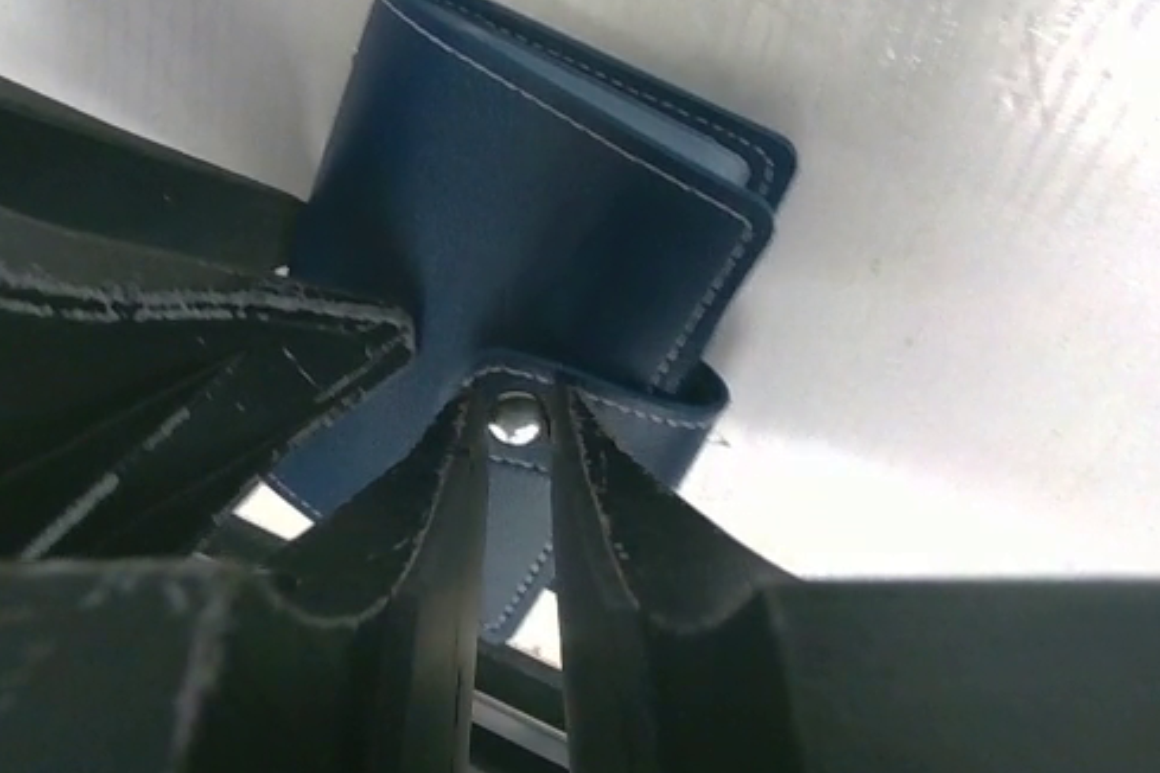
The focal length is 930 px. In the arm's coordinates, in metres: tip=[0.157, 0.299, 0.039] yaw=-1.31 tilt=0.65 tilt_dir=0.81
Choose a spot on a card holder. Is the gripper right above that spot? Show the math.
Card holder: pixel (563, 214)
Going straight down, the gripper lands at: (542, 381)
Gap right in the image ≈ 0.003 m
Gap up in the image ≈ 0.029 m
Image right, in the arm's axes = (cos(yaw), sin(yaw)) = (cos(-1.31), sin(-1.31)) = (0.258, -0.966)
Image up, in the arm's axes = (-sin(yaw), cos(yaw)) = (0.966, 0.258)
Move = gap right × image right + gap up × image up = 0.003 × (0.258, -0.966) + 0.029 × (0.966, 0.258) = (0.029, 0.005) m
Target = tip + move = (0.157, 0.299) + (0.029, 0.005) = (0.186, 0.304) m
Length of the move = √(0.029² + 0.005²) = 0.029 m
Lined up (within 0.02 m)? 0.029 ≥ 0.02, so no
